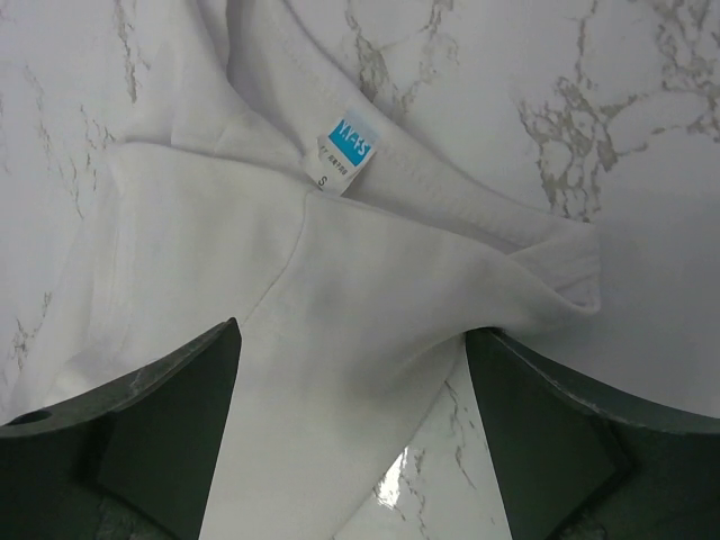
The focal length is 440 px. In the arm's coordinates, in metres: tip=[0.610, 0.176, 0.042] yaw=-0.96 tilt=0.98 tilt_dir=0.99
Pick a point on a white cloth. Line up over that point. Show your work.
White cloth: at (353, 293)
Spot straight below the gripper: (375, 327)
Offset right in the image ≈ -0.010 m
Offset up in the image ≈ 0.012 m
Image right, in the arm's axes = (cos(yaw), sin(yaw)) = (cos(-0.96), sin(-0.96)) = (0.574, -0.819)
Image up, in the arm's axes = (-sin(yaw), cos(yaw)) = (0.819, 0.574)
Move = offset right · image right + offset up · image up = -0.010 · (0.574, -0.819) + 0.012 · (0.819, 0.574) = (0.004, 0.015) m
Goal = tip + move = (0.610, 0.176) + (0.004, 0.015) = (0.614, 0.191) m
Length of the move = √(0.004² + 0.015²) = 0.016 m
Lined up before moving (within 0.02 m)? 0.016 < 0.02, so yes
